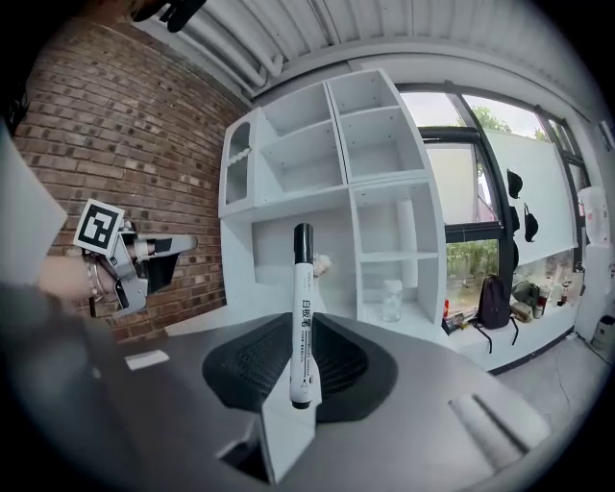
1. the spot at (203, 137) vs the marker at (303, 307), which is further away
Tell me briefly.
The spot at (203, 137) is further away.
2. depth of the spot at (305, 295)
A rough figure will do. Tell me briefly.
Roughly 11 centimeters from the viewpoint.
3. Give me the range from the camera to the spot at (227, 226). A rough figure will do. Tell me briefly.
I'd say 78 centimeters.
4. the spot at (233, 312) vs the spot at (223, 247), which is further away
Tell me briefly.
That's the spot at (223, 247).
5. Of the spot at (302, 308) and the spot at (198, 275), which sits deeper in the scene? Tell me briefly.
The spot at (198, 275) is more distant.
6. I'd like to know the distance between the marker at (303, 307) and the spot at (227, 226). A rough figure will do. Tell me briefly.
Estimated: 83 centimeters.
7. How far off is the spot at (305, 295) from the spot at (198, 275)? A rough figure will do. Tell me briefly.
Approximately 89 centimeters.
